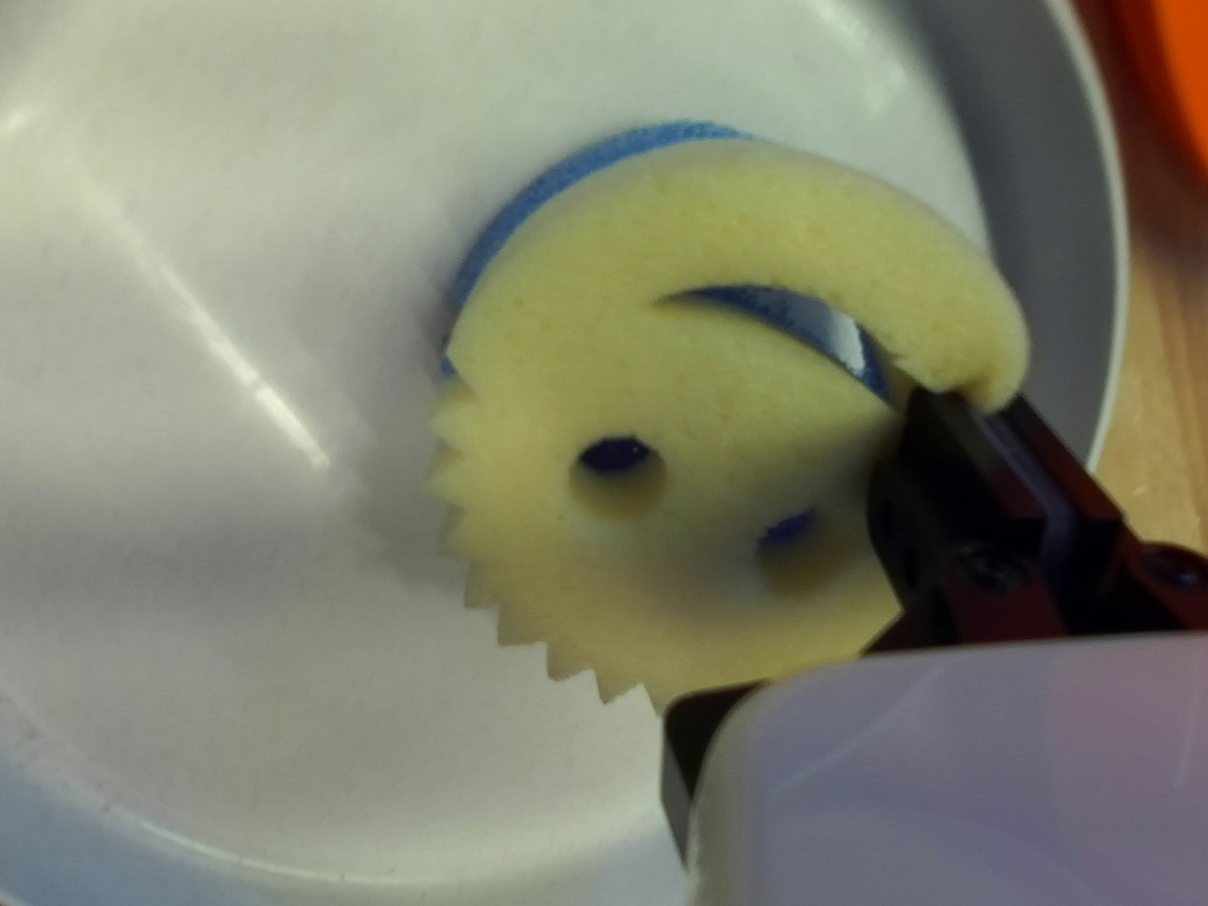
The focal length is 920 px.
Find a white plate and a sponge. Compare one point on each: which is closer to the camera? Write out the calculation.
White plate: pixel (146, 596), depth ≈ 17.7 cm
Sponge: pixel (697, 363), depth ≈ 13.9 cm
Depths: 13.9 < 17.7
Closer to the camera: sponge
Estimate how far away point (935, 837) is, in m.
0.065
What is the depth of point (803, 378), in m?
0.141
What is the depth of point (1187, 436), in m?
0.245
